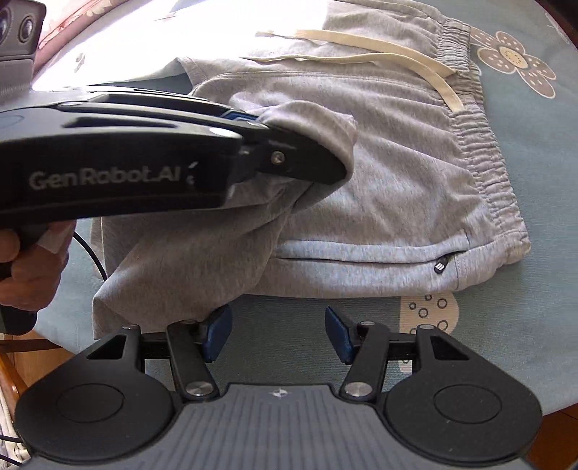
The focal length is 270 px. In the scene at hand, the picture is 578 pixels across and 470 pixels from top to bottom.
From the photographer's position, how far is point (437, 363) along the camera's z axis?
0.197 ft

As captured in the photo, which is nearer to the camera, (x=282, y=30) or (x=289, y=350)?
(x=289, y=350)

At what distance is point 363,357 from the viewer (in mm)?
73

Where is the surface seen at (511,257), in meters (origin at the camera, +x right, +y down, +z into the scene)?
(0.175, 0.006, 0.151)

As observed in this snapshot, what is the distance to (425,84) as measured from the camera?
0.20 m

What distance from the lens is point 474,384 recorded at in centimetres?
4.8

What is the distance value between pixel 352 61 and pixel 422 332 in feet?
0.84

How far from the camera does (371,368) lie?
65 mm

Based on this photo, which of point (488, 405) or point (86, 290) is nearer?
point (488, 405)

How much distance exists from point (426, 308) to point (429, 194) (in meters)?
0.09

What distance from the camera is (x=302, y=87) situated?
229 millimetres

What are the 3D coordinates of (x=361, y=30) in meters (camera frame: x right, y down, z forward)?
(0.093, -0.257, 0.230)

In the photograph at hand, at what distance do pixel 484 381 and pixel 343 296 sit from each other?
14.6 cm

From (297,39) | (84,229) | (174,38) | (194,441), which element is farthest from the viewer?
(174,38)

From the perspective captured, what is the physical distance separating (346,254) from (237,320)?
0.10 meters

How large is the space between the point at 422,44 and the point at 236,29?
0.25 meters

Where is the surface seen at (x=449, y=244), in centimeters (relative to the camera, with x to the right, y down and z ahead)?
(12.3, -0.3, 17.2)

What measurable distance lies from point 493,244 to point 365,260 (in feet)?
0.34

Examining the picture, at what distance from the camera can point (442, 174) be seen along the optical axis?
0.576 feet

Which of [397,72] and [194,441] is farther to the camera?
[397,72]

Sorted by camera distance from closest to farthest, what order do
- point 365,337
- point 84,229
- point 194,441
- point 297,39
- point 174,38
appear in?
point 194,441, point 365,337, point 297,39, point 84,229, point 174,38

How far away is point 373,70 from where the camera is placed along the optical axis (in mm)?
213

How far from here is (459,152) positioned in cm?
17.9
